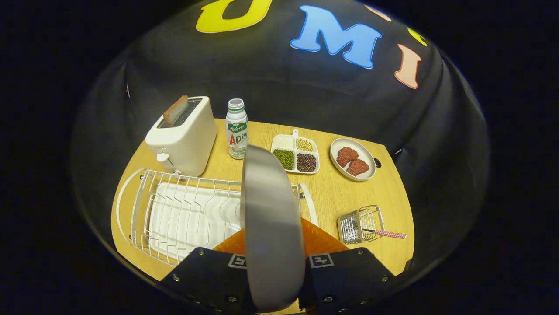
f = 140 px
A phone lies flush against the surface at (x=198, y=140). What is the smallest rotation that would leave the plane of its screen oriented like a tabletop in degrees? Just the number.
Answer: 88
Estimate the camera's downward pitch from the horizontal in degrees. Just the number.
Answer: 50
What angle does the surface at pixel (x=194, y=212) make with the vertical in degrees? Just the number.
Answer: 88
